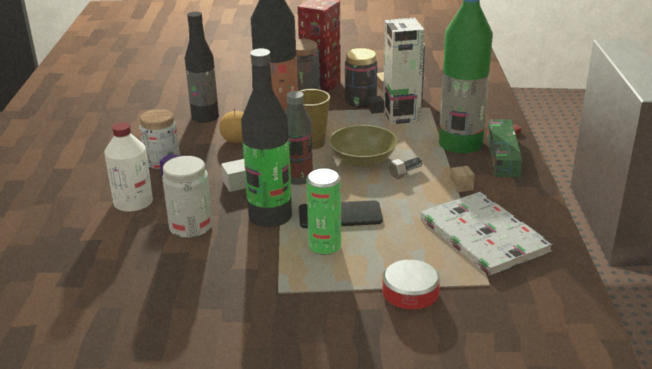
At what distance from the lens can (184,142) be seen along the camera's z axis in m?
1.661

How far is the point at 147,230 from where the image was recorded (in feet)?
4.547

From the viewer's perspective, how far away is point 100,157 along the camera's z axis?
161.3 cm

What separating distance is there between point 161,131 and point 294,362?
23.70 inches

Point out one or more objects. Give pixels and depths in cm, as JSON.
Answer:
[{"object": "book", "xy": [486, 233], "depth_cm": 132.9}, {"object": "cube", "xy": [462, 178], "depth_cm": 145.7}]

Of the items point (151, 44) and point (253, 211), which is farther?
point (151, 44)

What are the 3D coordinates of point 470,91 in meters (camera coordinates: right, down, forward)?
(0.272, -0.176, 1.527)

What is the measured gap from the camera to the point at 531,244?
4.262 ft

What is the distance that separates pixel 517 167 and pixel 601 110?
1.402m

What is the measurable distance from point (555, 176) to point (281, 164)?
83.77 inches

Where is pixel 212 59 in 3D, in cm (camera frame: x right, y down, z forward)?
(-23.5, -25.9, 168.6)

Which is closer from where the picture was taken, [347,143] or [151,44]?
[347,143]

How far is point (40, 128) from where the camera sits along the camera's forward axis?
67.99 inches

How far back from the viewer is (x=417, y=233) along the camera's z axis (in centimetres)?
135.9

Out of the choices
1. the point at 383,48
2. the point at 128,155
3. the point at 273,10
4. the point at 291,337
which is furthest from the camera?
the point at 383,48

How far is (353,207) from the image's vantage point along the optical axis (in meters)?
1.417

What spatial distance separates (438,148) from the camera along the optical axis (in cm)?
161.3

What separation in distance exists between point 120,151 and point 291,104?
30.7 centimetres
